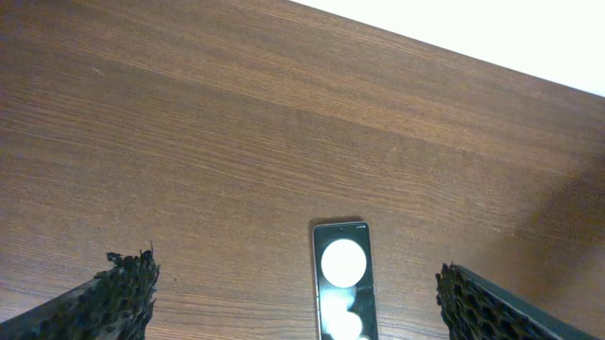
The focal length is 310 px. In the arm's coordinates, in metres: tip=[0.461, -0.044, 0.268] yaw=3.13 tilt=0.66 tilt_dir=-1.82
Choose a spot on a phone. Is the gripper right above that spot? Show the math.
Phone: at (341, 239)
Going straight down, the gripper lands at: (259, 239)
Error right in the image ≈ 0.099 m
Error up in the image ≈ 0.000 m
Image right, in the arm's axes = (cos(yaw), sin(yaw)) = (cos(3.13), sin(3.13)) = (-1.000, 0.012)
Image up, in the arm's axes = (-sin(yaw), cos(yaw)) = (-0.012, -1.000)
Move = error right * image right + error up * image up = 0.099 * (-1.000, 0.012) + 0.000 * (-0.012, -1.000) = (-0.099, 0.001) m
Goal = tip + move = (0.461, -0.044) + (-0.099, 0.001) = (0.362, -0.043) m
Distance to move = sqrt((-0.099)^2 + 0.001^2) = 0.099 m
Lined up (within 0.02 m)? 0.099 >= 0.02, so no
